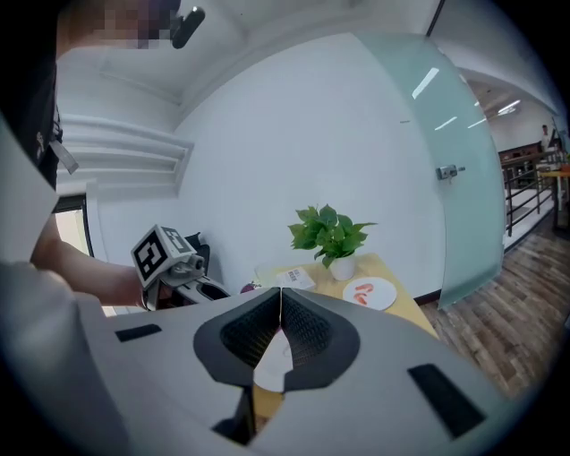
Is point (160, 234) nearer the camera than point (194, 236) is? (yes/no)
Yes.
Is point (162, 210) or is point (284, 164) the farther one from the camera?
Between point (284, 164) and point (162, 210), the one that lies farther from the camera is point (162, 210).
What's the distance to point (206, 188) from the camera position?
The distance between the lens and point (206, 188) is 1233 mm.
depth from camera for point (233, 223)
The depth of point (233, 223) is 1176 mm.
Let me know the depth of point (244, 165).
The range from the camera to point (244, 165) is 1038 mm.
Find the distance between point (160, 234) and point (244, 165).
In the real scene, point (160, 234) and point (244, 165) are separated by 1053 mm, point to point.
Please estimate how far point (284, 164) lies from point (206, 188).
Point (206, 188) lies at a distance from point (284, 164) of about 854 mm.
